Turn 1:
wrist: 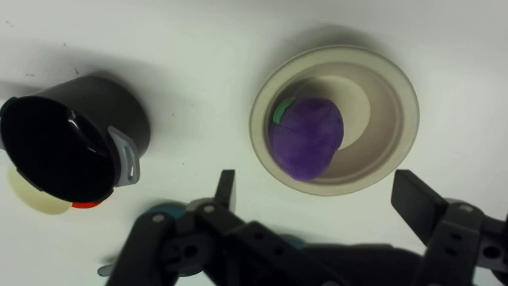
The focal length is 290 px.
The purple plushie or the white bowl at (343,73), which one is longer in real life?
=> the white bowl
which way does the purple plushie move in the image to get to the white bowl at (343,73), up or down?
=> up
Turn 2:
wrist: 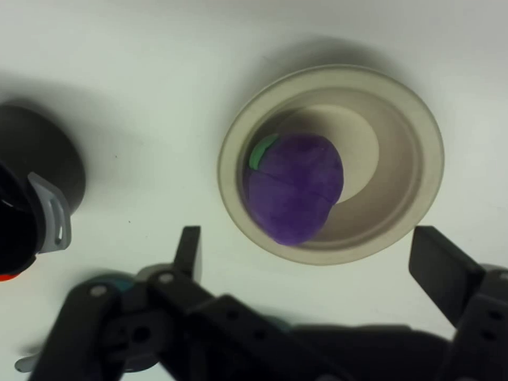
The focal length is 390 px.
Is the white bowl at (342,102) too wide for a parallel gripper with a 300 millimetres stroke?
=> nope
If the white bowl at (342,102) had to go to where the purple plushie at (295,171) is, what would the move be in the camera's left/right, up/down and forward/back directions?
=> left by 39 millimetres / down by 51 millimetres / back by 28 millimetres
